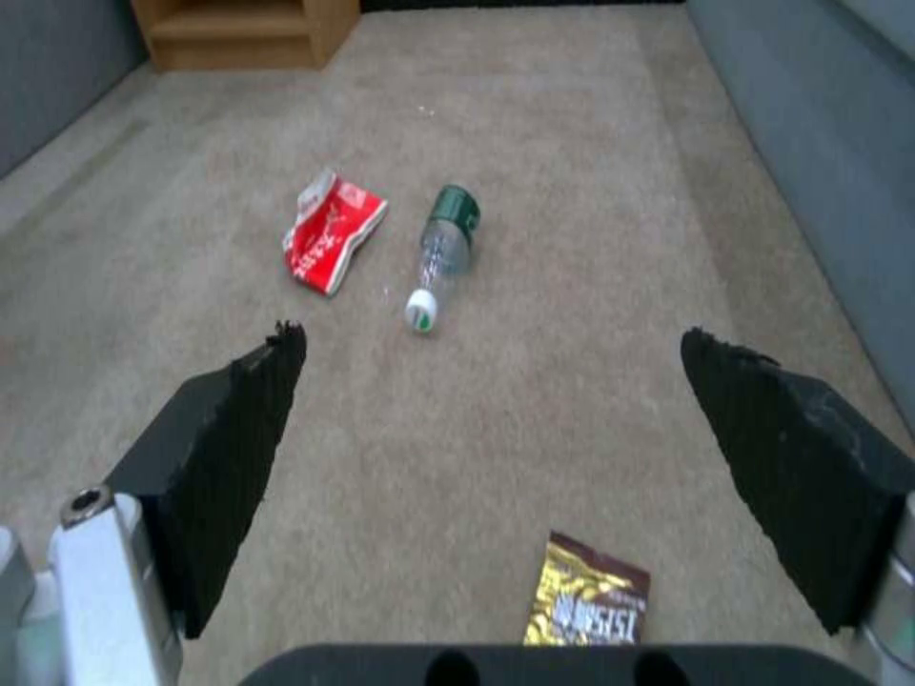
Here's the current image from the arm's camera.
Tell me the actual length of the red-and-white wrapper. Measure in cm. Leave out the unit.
14.9
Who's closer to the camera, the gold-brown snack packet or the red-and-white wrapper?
gold-brown snack packet
